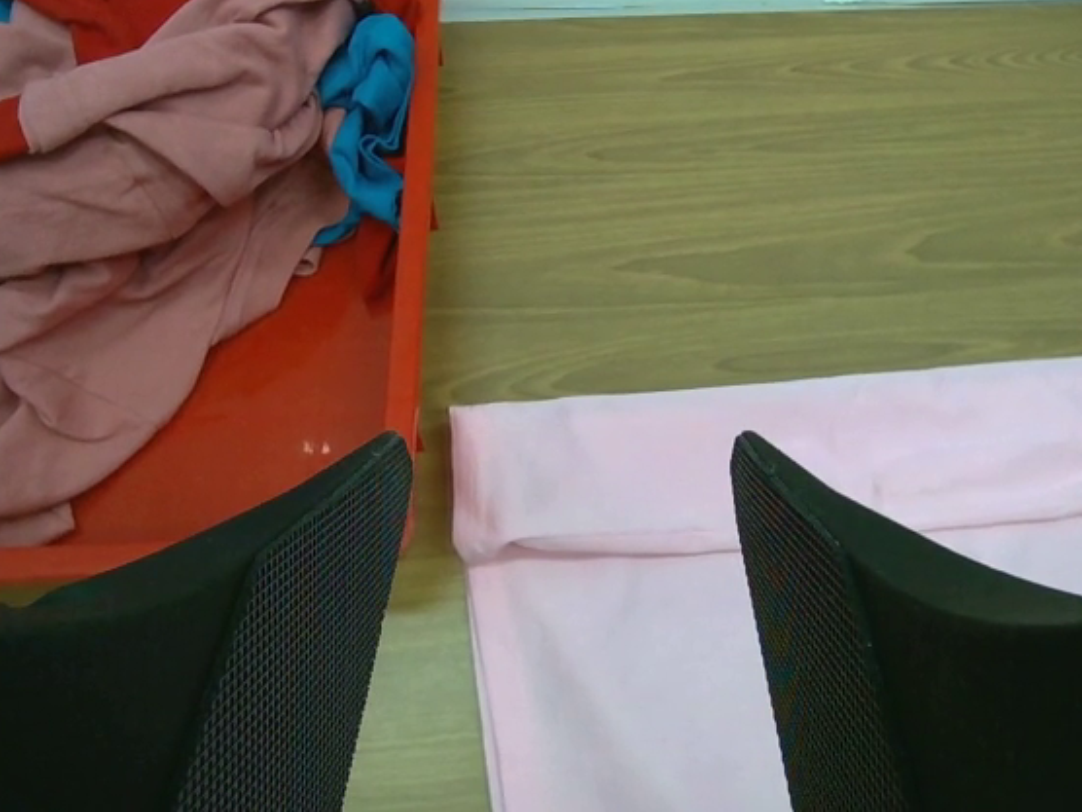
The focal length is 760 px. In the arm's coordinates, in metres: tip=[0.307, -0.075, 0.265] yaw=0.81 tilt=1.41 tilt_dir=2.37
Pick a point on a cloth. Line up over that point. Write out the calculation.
Cloth: at (366, 80)
Going straight down, the gripper lands at: (560, 657)
Offset right in the image: about -0.112 m
Offset up in the image: about 0.279 m
Image right, in the arm's axes = (cos(yaw), sin(yaw)) = (cos(0.81), sin(0.81)) = (0.689, 0.724)
Image up, in the arm's axes = (-sin(yaw), cos(yaw)) = (-0.724, 0.689)
Move = offset right * image right + offset up * image up = -0.112 * (0.689, 0.724) + 0.279 * (-0.724, 0.689) = (-0.279, 0.111) m
Goal = tip + move = (0.307, -0.075) + (-0.279, 0.111) = (0.028, 0.036) m
Distance to move = sqrt((-0.279)^2 + 0.111^2) = 0.300 m
Lined up before moving (within 0.02 m)? 0.300 >= 0.02, so no
